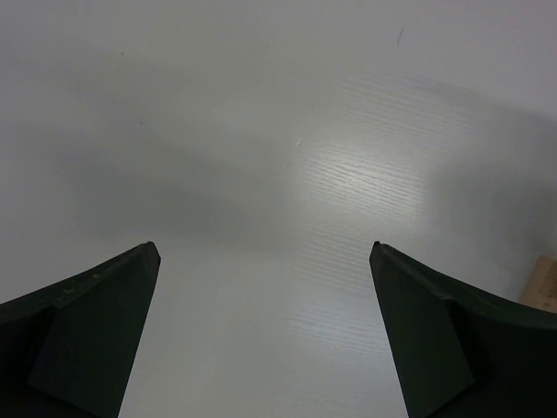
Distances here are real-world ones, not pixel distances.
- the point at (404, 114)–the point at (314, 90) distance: 75 millimeters.
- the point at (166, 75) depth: 273 millimeters.
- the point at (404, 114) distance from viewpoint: 285 millimeters.
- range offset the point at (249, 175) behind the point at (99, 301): 187 millimeters.
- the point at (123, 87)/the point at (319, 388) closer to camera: The point at (123, 87).
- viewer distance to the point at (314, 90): 279 millimeters.
